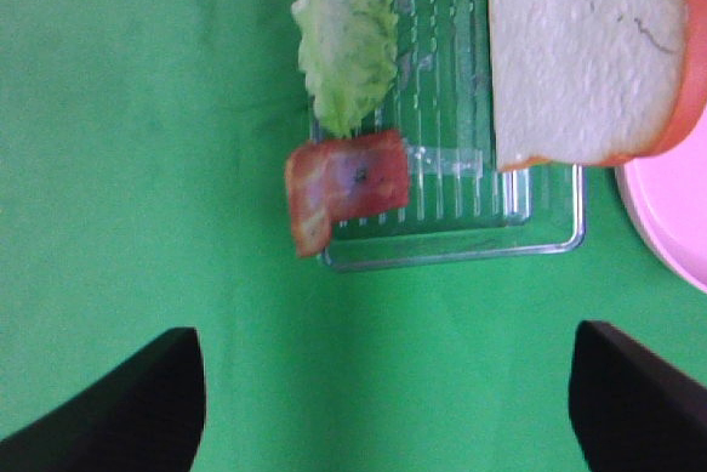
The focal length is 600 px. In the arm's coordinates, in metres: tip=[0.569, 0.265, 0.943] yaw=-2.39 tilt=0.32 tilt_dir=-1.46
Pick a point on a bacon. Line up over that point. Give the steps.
Bacon: pixel (337, 178)
Going straight down, the gripper lands at: (319, 252)
Error right in the image ≈ 0.016 m
Error up in the image ≈ 0.026 m
Image right, in the arm's axes = (cos(yaw), sin(yaw)) = (cos(-2.39), sin(-2.39)) = (-0.731, -0.683)
Image up, in the arm's axes = (-sin(yaw), cos(yaw)) = (0.683, -0.731)
Move = error right * image right + error up * image up = 0.016 * (-0.731, -0.683) + 0.026 * (0.683, -0.731) = (0.006, -0.030) m
Target = tip + move = (0.569, 0.265) + (0.006, -0.030) = (0.575, 0.235) m
Distance to move = sqrt(0.006^2 + (-0.030)^2) = 0.031 m
Lined up already (within 0.02 m)? 0.031 >= 0.02, so no
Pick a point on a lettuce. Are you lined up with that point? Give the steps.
Lettuce: pixel (343, 12)
Going straight down, the gripper lands at: (319, 252)
Error right in the image ≈ 0.020 m
Error up in the image ≈ 0.112 m
Image right, in the arm's axes = (cos(yaw), sin(yaw)) = (cos(-2.39), sin(-2.39)) = (-0.731, -0.683)
Image up, in the arm's axes = (-sin(yaw), cos(yaw)) = (0.683, -0.731)
Move = error right * image right + error up * image up = 0.020 * (-0.731, -0.683) + 0.112 * (0.683, -0.731) = (0.062, -0.096) m
Target = tip + move = (0.569, 0.265) + (0.062, -0.096) = (0.631, 0.169) m
Distance to move = sqrt(0.062^2 + (-0.096)^2) = 0.114 m
Lined up (within 0.02 m)? 0.114 >= 0.02, so no
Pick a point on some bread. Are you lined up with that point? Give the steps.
Bread: pixel (608, 30)
Going straight down, the gripper lands at: (319, 252)
Error right in the image ≈ 0.113 m
Error up in the image ≈ 0.092 m
Image right, in the arm's axes = (cos(yaw), sin(yaw)) = (cos(-2.39), sin(-2.39)) = (-0.731, -0.683)
Image up, in the arm's axes = (-sin(yaw), cos(yaw)) = (0.683, -0.731)
Move = error right * image right + error up * image up = 0.113 * (-0.731, -0.683) + 0.092 * (0.683, -0.731) = (-0.020, -0.144) m
Target = tip + move = (0.569, 0.265) + (-0.020, -0.144) = (0.549, 0.121) m
Distance to move = sqrt((-0.020)^2 + (-0.144)^2) = 0.145 m
Lined up (within 0.02 m)? 0.145 >= 0.02, so no
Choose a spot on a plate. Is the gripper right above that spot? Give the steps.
Plate: pixel (699, 200)
Going straight down, the gripper lands at: (319, 252)
Error right in the image ≈ 0.236 m
Error up in the image ≈ 0.014 m
Image right, in the arm's axes = (cos(yaw), sin(yaw)) = (cos(-2.39), sin(-2.39)) = (-0.731, -0.683)
Image up, in the arm's axes = (-sin(yaw), cos(yaw)) = (0.683, -0.731)
Move = error right * image right + error up * image up = 0.236 * (-0.731, -0.683) + 0.014 * (0.683, -0.731) = (-0.163, -0.171) m
Target = tip + move = (0.569, 0.265) + (-0.163, -0.171) = (0.406, 0.094) m
Distance to move = sqrt((-0.163)^2 + (-0.171)^2) = 0.236 m
Lined up (within 0.02 m)? 0.236 >= 0.02, so no
